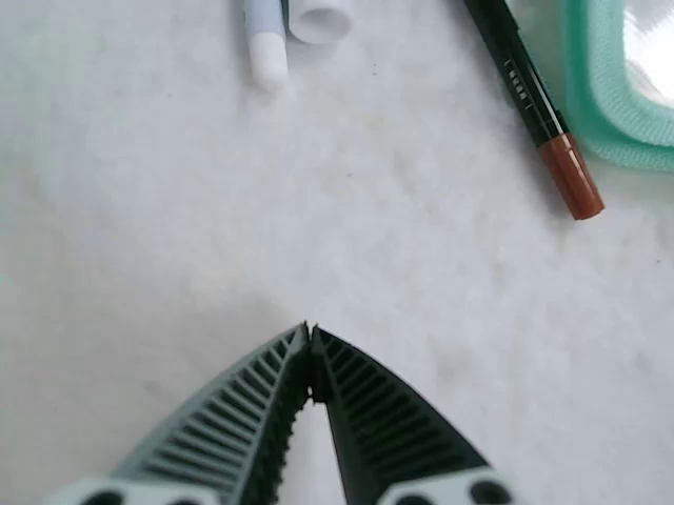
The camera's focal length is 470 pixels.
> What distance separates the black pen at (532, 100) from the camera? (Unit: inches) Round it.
~5 inches
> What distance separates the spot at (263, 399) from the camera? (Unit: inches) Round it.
~4 inches
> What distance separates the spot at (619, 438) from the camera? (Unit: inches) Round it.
~5 inches
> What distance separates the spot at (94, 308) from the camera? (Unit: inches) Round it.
~5 inches
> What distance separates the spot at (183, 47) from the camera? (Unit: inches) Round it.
~6 inches
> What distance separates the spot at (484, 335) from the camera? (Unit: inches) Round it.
~5 inches
